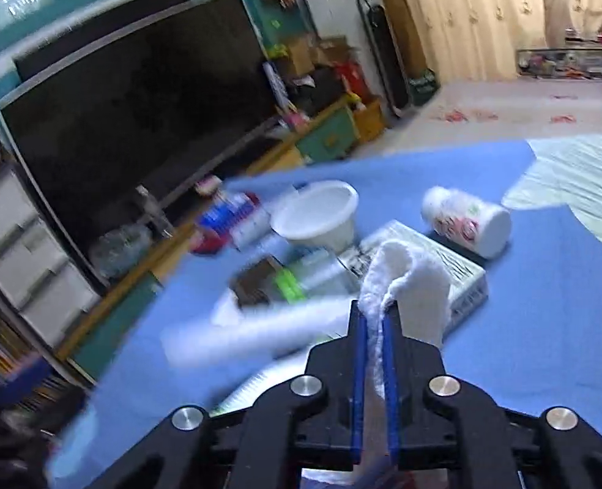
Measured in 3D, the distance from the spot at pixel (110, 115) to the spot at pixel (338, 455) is 183.8 cm.
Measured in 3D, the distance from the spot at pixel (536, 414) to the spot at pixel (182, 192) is 187.6 cm.
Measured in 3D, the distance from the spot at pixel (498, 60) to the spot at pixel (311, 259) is 280.9 cm.
